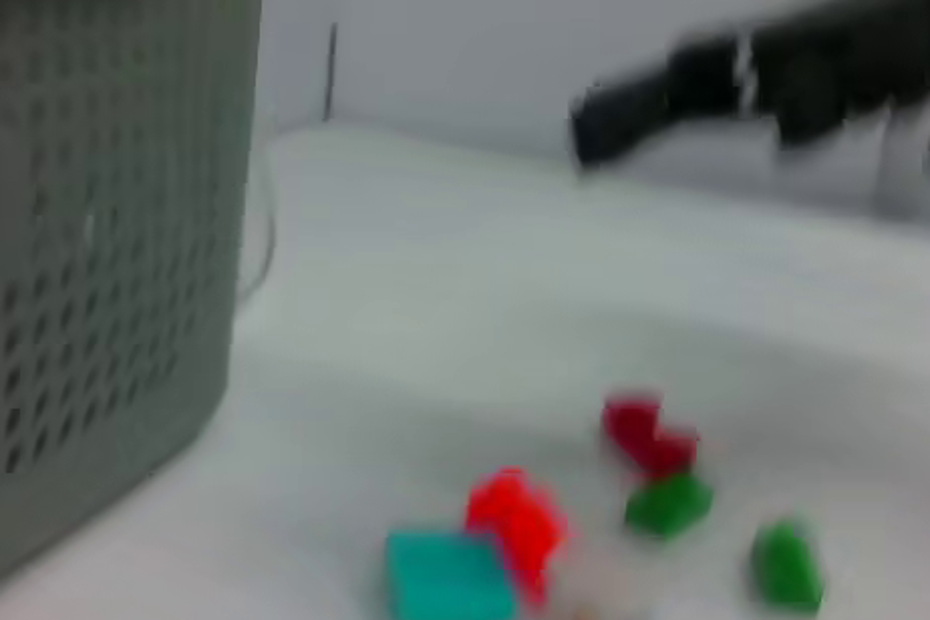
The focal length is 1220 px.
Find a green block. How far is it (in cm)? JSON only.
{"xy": [669, 504], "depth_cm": 38.4}
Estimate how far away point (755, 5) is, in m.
0.810
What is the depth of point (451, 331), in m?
0.536
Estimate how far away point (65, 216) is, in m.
0.303
